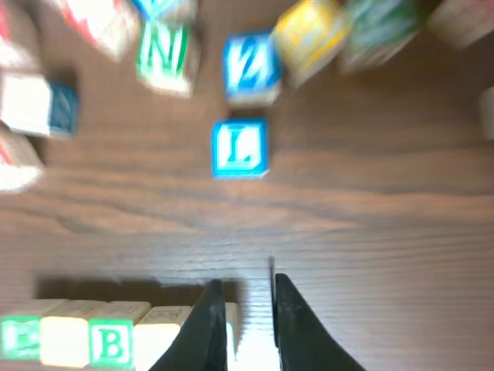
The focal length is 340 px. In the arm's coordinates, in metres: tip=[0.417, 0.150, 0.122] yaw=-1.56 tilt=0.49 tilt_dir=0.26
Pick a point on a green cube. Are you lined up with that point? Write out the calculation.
Green cube: at (167, 57)
Spot straight below the gripper: (264, 246)
Error right in the picture ≈ -0.056 m
Error up in the picture ≈ 0.115 m
Picture right, in the arm's axes = (cos(yaw), sin(yaw)) = (cos(-1.56), sin(-1.56)) = (0.011, -1.000)
Picture up, in the arm's axes = (-sin(yaw), cos(yaw)) = (1.000, 0.011)
Move = error right × picture right + error up × picture up = -0.056 × (0.011, -1.000) + 0.115 × (1.000, 0.011) = (0.114, 0.057) m
Target = tip + move = (0.417, 0.150) + (0.114, 0.057) = (0.531, 0.207) m
Distance to move = √(0.114² + 0.057²) = 0.127 m
Lined up (within 0.02 m)? 0.127 ≥ 0.02, so no
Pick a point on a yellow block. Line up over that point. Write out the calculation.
Yellow block: at (64, 325)
Spot straight below the gripper: (264, 246)
Error right in the picture ≈ -0.124 m
Error up in the picture ≈ -0.049 m
Picture right, in the arm's axes = (cos(yaw), sin(yaw)) = (cos(-1.56), sin(-1.56)) = (0.011, -1.000)
Picture up, in the arm's axes = (-sin(yaw), cos(yaw)) = (1.000, 0.011)
Move = error right × picture right + error up × picture up = -0.124 × (0.011, -1.000) + (-0.049) × (1.000, 0.011) = (-0.050, 0.123) m
Target = tip + move = (0.417, 0.150) + (-0.050, 0.123) = (0.367, 0.273) m
Distance to move = √((-0.050)² + 0.123²) = 0.133 m
Lined up before the move (within 0.02 m)? 0.133 ≥ 0.02, so no
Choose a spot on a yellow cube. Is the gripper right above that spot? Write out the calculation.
Yellow cube: at (311, 30)
Spot straight below the gripper: (264, 246)
Error right in the picture ≈ 0.028 m
Error up in the picture ≈ 0.126 m
Picture right, in the arm's axes = (cos(yaw), sin(yaw)) = (cos(-1.56), sin(-1.56)) = (0.011, -1.000)
Picture up, in the arm's axes = (-sin(yaw), cos(yaw)) = (1.000, 0.011)
Move = error right × picture right + error up × picture up = 0.028 × (0.011, -1.000) + 0.126 × (1.000, 0.011) = (0.126, -0.027) m
Target = tip + move = (0.417, 0.150) + (0.126, -0.027) = (0.543, 0.123) m
Distance to move = √(0.126² + (-0.027)²) = 0.129 m
Lined up (within 0.02 m)? 0.129 ≥ 0.02, so no
